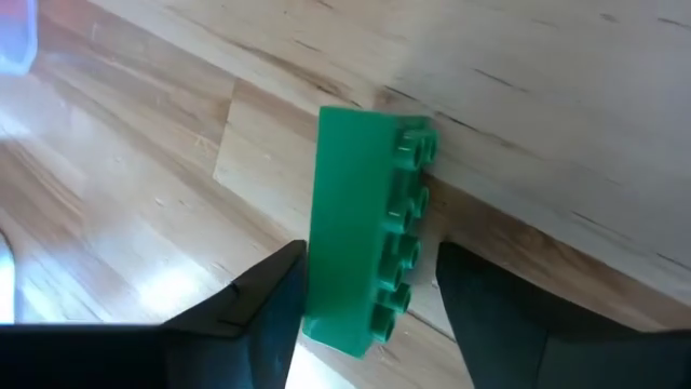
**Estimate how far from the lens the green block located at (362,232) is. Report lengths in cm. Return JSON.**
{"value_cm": 8.1}

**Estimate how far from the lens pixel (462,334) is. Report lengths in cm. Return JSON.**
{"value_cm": 9.1}

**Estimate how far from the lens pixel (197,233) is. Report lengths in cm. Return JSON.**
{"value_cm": 14.1}

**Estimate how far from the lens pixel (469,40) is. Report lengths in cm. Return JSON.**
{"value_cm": 8.4}

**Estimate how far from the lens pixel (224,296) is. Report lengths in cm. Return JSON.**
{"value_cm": 6.9}

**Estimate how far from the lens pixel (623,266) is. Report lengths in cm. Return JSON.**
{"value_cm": 7.9}

